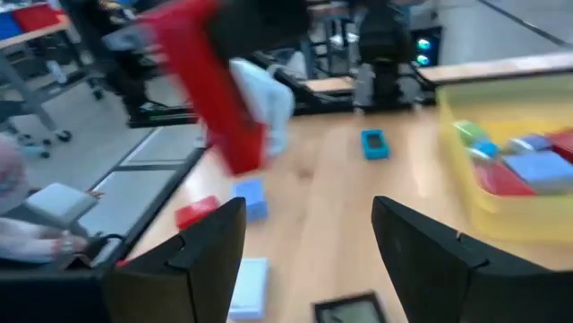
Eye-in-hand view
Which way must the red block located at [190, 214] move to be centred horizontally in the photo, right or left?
right
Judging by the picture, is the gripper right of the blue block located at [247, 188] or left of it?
right
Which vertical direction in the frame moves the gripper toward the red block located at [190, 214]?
down
